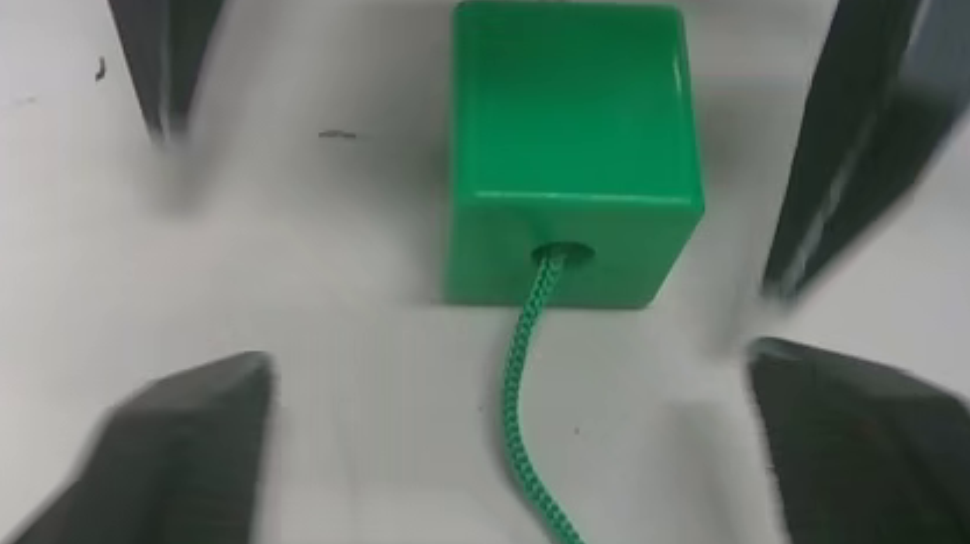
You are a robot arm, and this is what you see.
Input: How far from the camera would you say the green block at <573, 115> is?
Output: about 10.5 centimetres
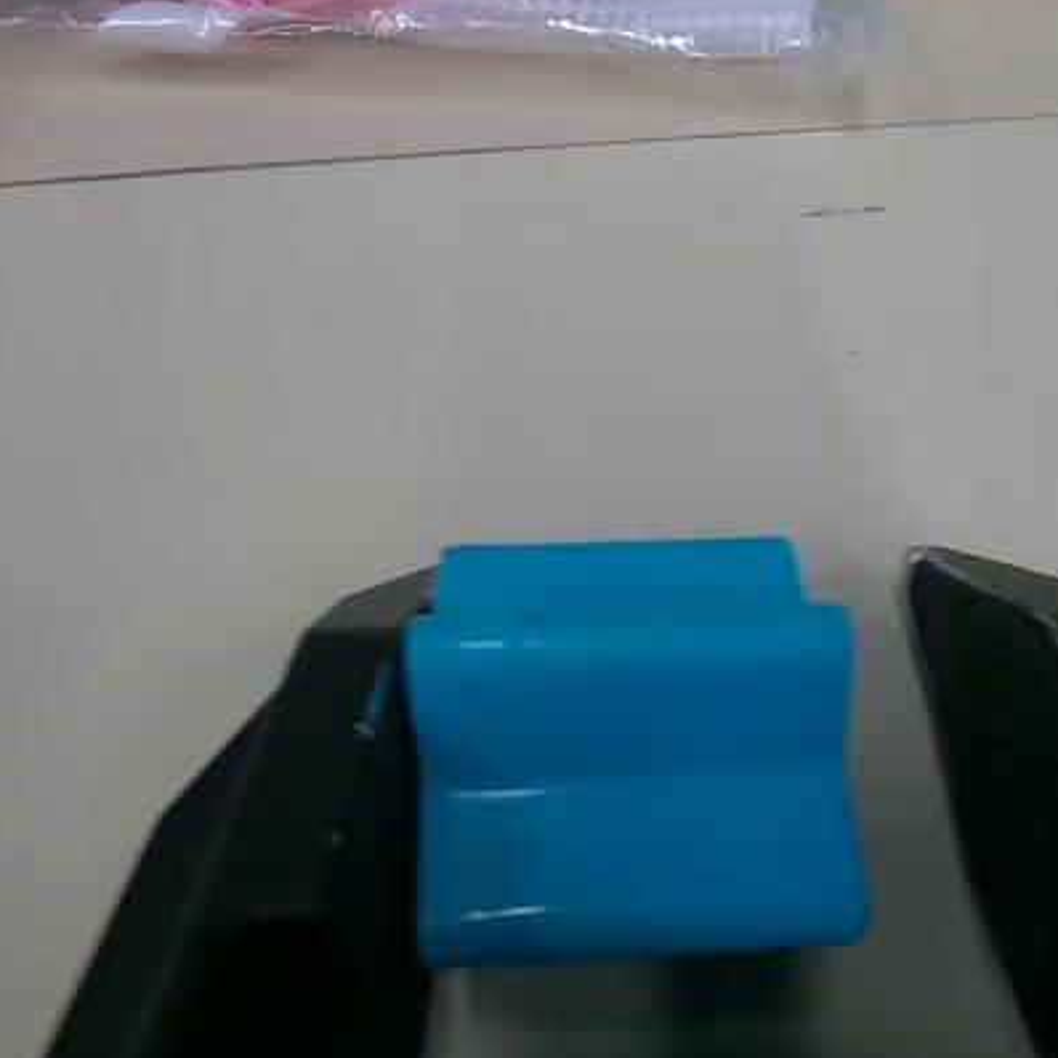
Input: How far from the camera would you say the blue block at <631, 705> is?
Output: about 7.4 centimetres
